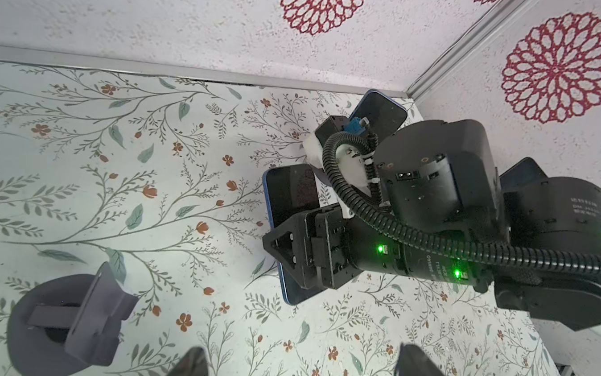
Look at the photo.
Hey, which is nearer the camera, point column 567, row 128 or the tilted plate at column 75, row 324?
the tilted plate at column 75, row 324
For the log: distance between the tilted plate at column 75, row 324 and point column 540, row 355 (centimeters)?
approx. 83.7 cm
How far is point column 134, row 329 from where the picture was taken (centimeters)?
approx. 30.5 cm
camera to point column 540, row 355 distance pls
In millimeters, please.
approx. 633 mm
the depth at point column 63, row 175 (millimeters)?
approx. 333 mm
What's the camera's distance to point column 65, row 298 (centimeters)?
approx. 29.0 cm
